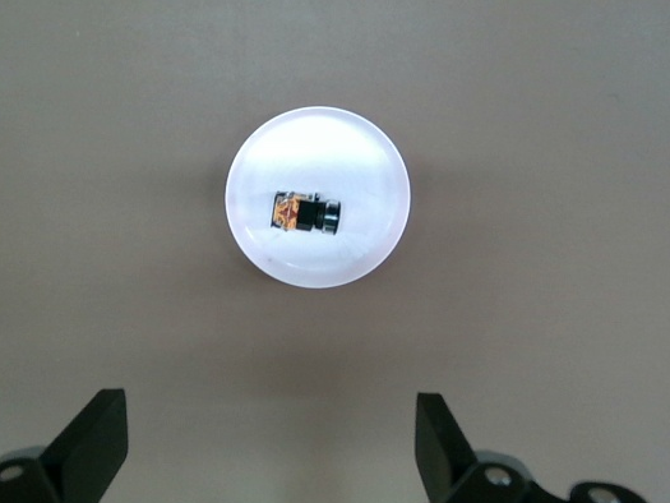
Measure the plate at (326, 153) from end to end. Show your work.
Real span: about 18.5 cm
Opposite edges: (253, 262), (382, 133)
Span in pixels = sqrt((382 - 253)^2 + (262 - 133)^2) = 182 px
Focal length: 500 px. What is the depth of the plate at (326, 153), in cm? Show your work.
Distance from the camera = focal length * real span / span in pixels = 500 * 18.5 / 182 = 50.8 cm
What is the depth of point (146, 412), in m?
0.569
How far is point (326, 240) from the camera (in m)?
0.522
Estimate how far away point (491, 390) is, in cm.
57.1
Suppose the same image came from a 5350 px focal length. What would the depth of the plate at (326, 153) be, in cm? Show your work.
Distance from the camera = focal length * real span / span in pixels = 5350 * 18.5 / 182 = 543.8 cm
